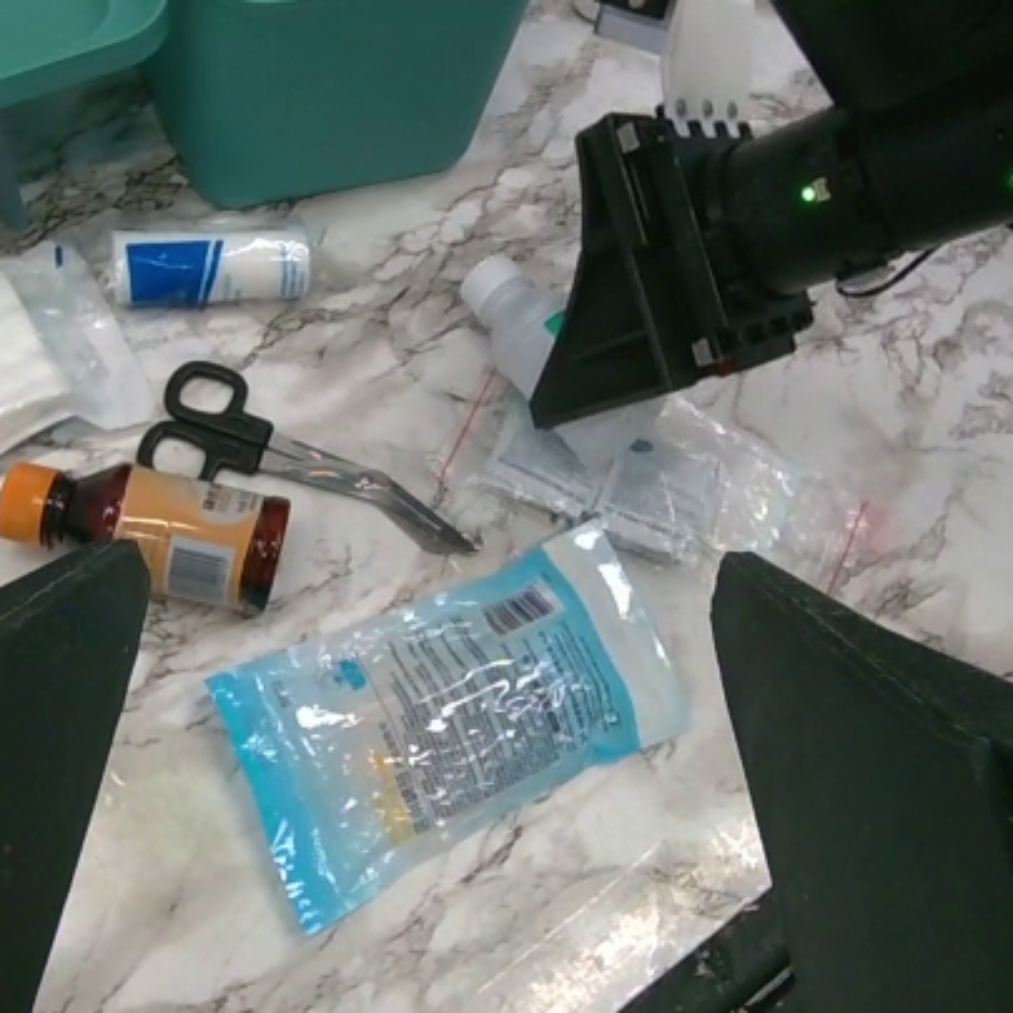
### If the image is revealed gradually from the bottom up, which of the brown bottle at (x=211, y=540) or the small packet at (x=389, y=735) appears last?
The brown bottle

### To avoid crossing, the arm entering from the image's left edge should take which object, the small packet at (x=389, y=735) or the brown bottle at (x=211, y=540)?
The brown bottle

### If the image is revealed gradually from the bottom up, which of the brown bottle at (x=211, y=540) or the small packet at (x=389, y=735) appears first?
The small packet

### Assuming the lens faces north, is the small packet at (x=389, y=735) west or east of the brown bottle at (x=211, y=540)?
East

